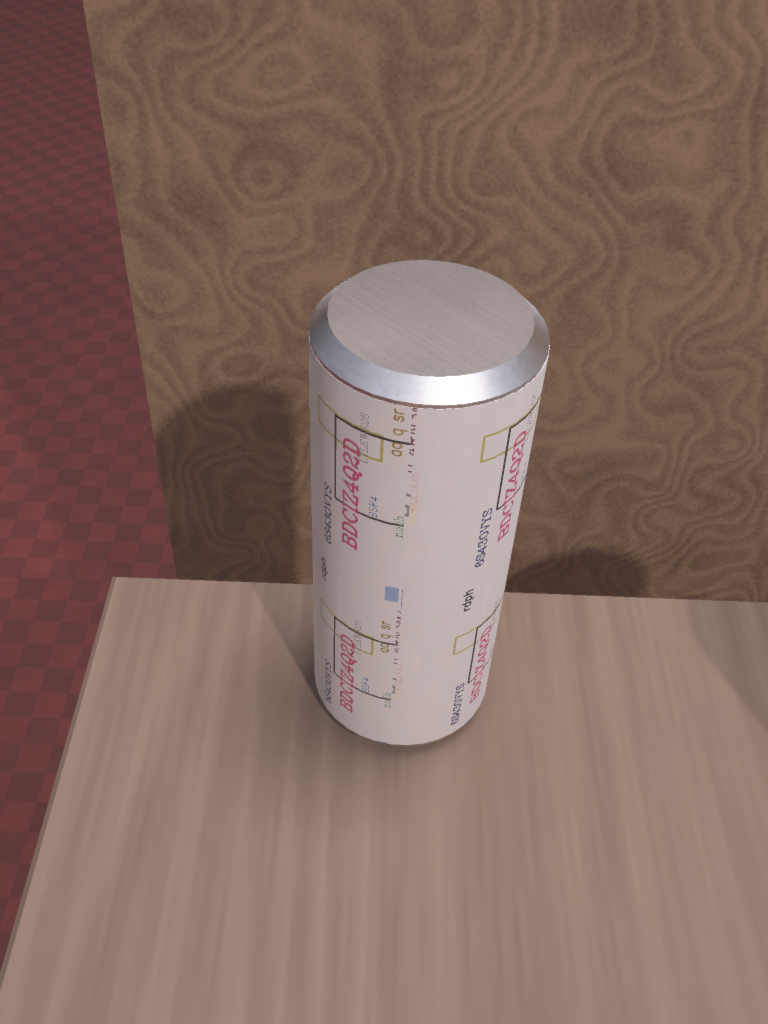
lens-to-point at <304, 565> distance: 49.6 cm
the can near <416, 488> depth: 21.6 cm
distant one of the point at <479, 764>, the point at <503, 420>: the point at <479, 764>
